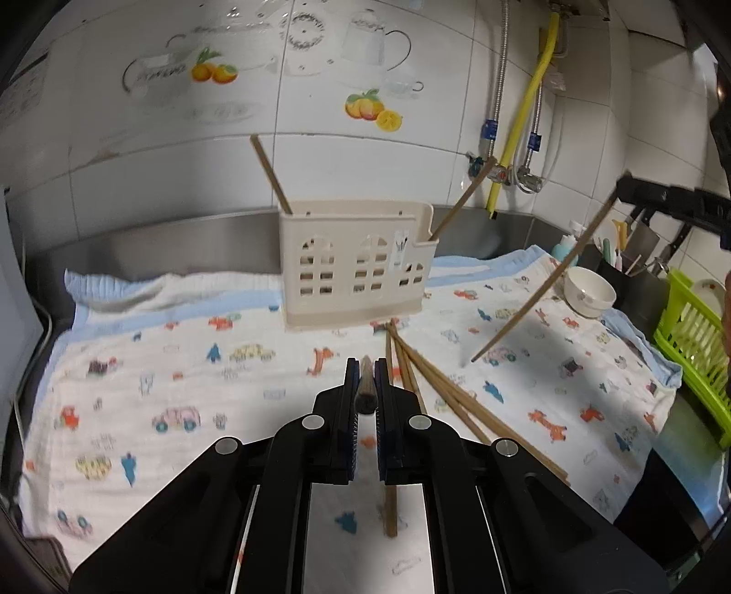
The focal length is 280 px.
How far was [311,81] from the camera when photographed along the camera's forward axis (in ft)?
0.996

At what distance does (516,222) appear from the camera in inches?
24.08

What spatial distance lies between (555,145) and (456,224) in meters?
0.394

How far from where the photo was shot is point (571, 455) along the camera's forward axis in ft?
0.665

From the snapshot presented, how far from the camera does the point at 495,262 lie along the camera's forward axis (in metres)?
0.592

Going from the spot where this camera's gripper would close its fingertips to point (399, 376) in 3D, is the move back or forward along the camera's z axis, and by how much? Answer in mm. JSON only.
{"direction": "forward", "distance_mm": 161}

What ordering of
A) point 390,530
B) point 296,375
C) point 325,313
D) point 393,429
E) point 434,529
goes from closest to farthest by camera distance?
point 434,529, point 393,429, point 390,530, point 296,375, point 325,313

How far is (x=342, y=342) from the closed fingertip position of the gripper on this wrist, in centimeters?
19.9

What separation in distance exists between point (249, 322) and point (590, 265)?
70.8cm

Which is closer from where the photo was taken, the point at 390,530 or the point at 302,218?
the point at 390,530

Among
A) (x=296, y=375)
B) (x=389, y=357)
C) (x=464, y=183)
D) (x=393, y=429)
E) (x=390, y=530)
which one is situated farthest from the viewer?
(x=464, y=183)

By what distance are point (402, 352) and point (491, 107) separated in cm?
50.6

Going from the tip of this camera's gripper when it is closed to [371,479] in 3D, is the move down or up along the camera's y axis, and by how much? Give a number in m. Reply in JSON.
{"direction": "down", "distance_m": 0.111}

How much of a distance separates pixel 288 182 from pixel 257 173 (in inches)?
1.94

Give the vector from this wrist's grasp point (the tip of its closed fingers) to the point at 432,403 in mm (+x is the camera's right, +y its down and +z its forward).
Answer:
(64, 73, 133)

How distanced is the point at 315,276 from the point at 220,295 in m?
0.155

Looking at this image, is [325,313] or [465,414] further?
[325,313]

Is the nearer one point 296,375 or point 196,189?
point 296,375

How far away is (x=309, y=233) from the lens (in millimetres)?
273

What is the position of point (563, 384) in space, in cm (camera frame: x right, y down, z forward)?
(25.6, 11.6, 29.3)

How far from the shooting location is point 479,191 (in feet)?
1.772

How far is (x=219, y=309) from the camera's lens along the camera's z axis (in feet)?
1.110

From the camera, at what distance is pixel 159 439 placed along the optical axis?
0.175 meters

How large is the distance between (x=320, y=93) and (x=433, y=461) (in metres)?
0.424

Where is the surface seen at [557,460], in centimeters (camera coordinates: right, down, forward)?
(19.0, 16.6, 20.0)

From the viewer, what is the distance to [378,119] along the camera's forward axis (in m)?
0.376

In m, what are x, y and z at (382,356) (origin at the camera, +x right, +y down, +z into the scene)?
(0.016, 0.068, 0.314)
